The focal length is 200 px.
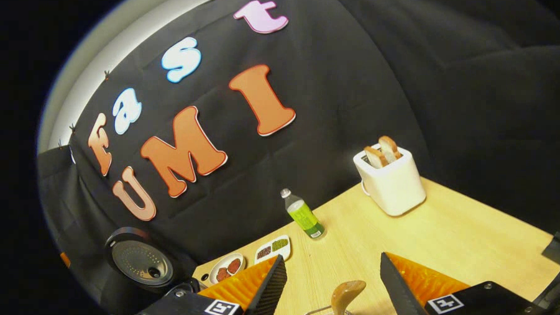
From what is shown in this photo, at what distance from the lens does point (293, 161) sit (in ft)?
2.619

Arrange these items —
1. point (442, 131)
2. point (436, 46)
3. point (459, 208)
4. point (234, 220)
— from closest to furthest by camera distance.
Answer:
point (459, 208) → point (436, 46) → point (442, 131) → point (234, 220)

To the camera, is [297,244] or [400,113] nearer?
[297,244]

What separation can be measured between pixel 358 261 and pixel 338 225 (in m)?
0.197

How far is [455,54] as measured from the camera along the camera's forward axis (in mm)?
364

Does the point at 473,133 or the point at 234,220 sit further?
the point at 234,220

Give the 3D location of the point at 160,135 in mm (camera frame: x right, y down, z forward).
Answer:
(-550, -119, 778)

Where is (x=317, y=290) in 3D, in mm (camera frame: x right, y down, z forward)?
(67, 351, 361)

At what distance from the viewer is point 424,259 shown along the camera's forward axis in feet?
0.846

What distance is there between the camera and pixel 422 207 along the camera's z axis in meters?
0.394

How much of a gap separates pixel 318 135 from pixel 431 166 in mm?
578

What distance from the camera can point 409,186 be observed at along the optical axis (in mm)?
385

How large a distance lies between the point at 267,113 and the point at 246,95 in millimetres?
120

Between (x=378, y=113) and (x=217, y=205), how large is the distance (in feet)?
2.709

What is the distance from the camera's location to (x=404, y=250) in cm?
31.8

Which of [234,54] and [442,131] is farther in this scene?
[234,54]

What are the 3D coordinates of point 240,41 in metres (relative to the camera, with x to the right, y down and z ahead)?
(-0.205, -0.563, 0.714)

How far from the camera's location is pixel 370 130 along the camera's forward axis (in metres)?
0.753

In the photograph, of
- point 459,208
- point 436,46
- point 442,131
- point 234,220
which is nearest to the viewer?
point 459,208

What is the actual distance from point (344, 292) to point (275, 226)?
74.2 cm

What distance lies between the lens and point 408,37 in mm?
499

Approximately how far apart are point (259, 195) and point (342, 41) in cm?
82.8

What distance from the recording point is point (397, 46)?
577mm
